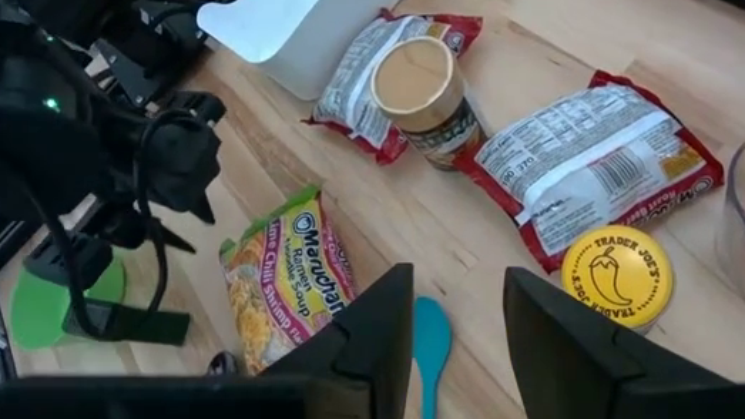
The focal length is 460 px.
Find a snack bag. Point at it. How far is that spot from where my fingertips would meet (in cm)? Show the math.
Where the fingertips would meet: at (463, 286), depth ~ 10.9 cm
Snack bag: at (289, 277), depth ~ 37.0 cm
Forward = object depth - fingertip depth = 37.0 - 10.9 = 26.1 cm
Right of the fingertips ~ -11.3 cm
Down from the fingertips ~ 3.7 cm
Distance = sqrt(forward**2 + right**2 + down**2) = sqrt(26.1**2 + (-11.3)**2 + 3.7**2) = 28.7 cm
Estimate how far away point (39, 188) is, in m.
0.24
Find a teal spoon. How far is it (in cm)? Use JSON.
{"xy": [432, 322], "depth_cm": 34.4}
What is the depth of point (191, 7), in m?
0.57
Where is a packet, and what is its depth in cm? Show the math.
Location: (596, 163)
Opposite edges: (513, 217), (674, 119)
Size in the image = sqrt((674 - 513)**2 + (217 - 119)**2) = 188 px
Physical size ~ 12.3 cm
Depth = focal length * physical size / size in the image = 460 * 12.3 / 188 = 30.1 cm
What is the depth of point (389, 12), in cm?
46.6
